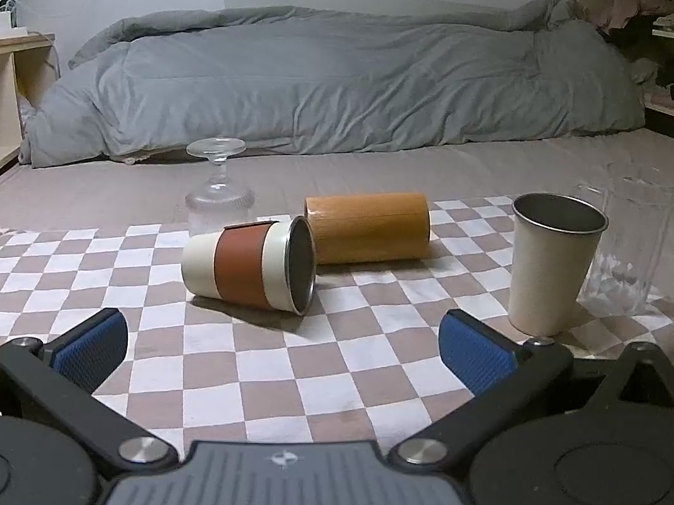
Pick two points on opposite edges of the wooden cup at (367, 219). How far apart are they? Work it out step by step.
Real span ≈ 6.8 cm
Endpoints: (366, 194), (370, 263)
Span in the image = sqrt((370 - 366)^2 + (263 - 194)^2) = 69 px
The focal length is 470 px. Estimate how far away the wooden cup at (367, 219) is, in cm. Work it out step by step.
Distance from the camera = focal length * real span / span in the image = 470 * 6.8 / 69 = 46.3 cm
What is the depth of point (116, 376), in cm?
32.3
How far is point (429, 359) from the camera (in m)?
0.336
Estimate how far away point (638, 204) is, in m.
0.321
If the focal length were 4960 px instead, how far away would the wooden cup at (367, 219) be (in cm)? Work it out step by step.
Distance from the camera = focal length * real span / span in the image = 4960 * 6.8 / 69 = 488.8 cm
